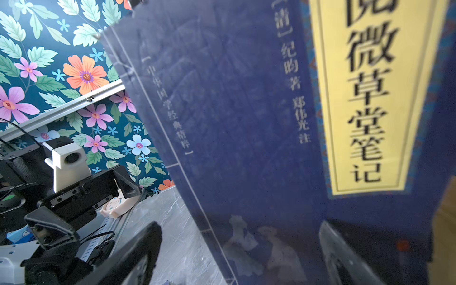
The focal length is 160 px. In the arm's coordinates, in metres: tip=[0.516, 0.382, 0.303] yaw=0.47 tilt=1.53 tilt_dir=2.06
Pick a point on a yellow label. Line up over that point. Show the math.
Yellow label: pixel (376, 39)
Spot straight below the gripper: (236, 228)
Error right in the image: about 0.069 m
Error up in the image: about 0.002 m
Image right, in the arm's axes = (cos(yaw), sin(yaw)) = (cos(0.47), sin(0.47)) = (0.892, 0.453)
Image up, in the arm's axes = (-sin(yaw), cos(yaw)) = (-0.453, 0.892)
Move = error right * image right + error up * image up = 0.069 * (0.892, 0.453) + 0.002 * (-0.453, 0.892) = (0.061, 0.033) m
Target = tip + move = (0.516, 0.382) + (0.061, 0.033) = (0.577, 0.415) m
Length of the move = sqrt(0.061^2 + 0.033^2) = 0.069 m
Lined up before moving (within 0.02 m)? 0.069 >= 0.02, so no
